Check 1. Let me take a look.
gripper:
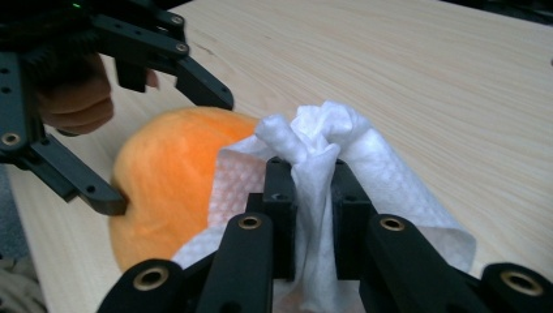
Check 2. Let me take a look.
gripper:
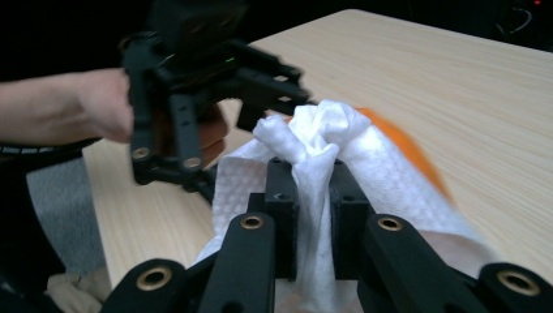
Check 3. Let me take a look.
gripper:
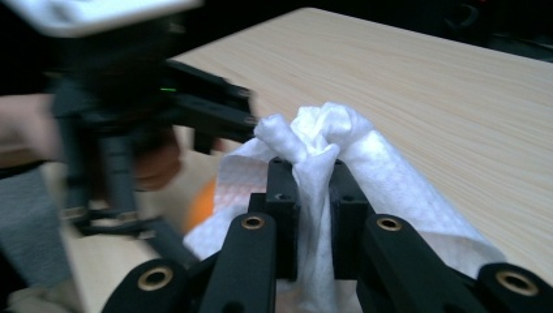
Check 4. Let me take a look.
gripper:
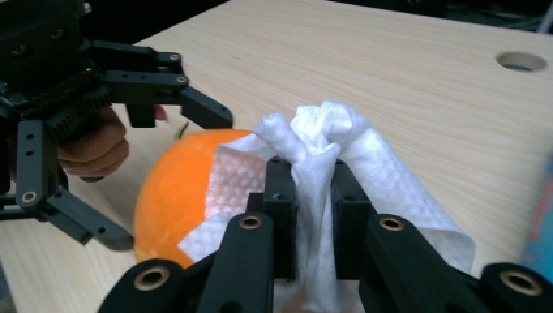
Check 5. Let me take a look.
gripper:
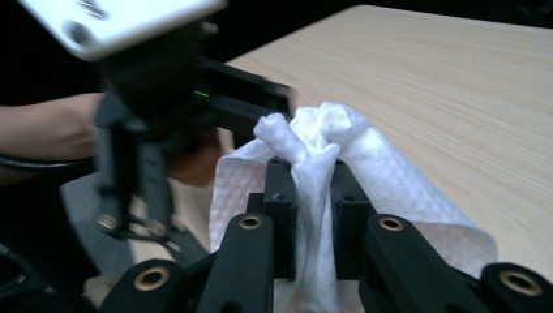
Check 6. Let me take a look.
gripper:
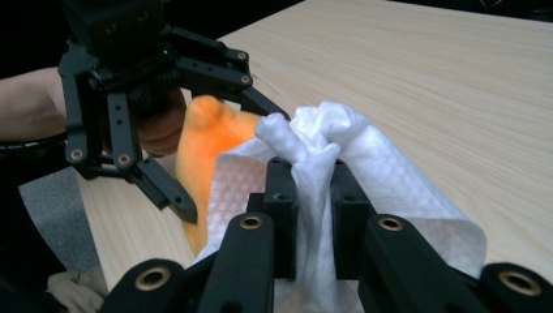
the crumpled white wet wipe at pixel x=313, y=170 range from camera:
3.3 in.
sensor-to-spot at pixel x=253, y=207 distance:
3.2 in.
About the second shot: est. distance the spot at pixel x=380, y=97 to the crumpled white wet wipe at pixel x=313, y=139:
11.8 in.
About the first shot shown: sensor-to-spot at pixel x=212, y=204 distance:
3.9 in.
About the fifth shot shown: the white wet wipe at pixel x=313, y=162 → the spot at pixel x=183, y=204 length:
9.2 in.
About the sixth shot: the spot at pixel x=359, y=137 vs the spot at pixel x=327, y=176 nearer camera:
The spot at pixel x=327, y=176.
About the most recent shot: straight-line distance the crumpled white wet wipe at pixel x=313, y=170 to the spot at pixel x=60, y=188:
65.0 in.
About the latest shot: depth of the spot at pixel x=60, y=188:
53.3 in.
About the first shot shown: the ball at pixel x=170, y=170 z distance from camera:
4.3 in.
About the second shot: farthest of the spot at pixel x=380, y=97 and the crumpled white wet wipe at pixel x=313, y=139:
The spot at pixel x=380, y=97.
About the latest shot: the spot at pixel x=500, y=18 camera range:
16.5 in.
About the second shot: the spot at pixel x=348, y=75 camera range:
16.5 in.
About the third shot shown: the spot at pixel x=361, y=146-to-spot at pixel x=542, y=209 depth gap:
4.7 in.
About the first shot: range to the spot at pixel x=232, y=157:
3.9 in.
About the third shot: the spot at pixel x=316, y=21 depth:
23.7 in.
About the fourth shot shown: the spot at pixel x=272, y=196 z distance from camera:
3.0 in.
